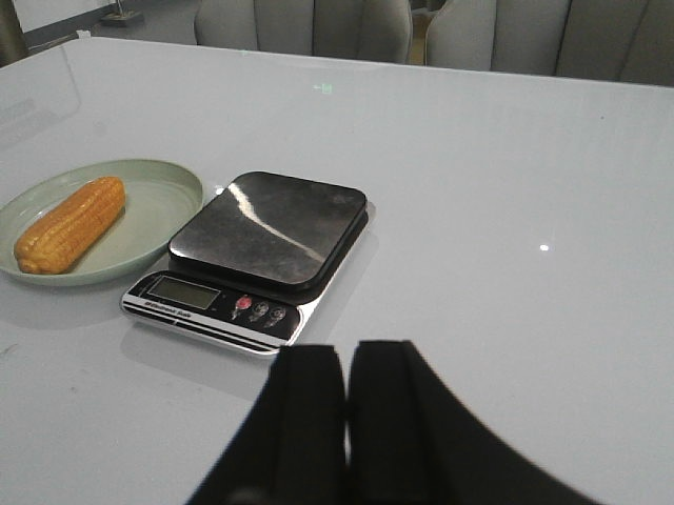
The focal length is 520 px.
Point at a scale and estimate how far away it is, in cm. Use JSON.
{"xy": [256, 260], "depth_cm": 41.2}
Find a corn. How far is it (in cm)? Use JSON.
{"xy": [59, 237], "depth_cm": 44.4}
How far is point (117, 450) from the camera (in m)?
0.328
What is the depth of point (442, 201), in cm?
54.4
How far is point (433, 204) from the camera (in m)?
0.539
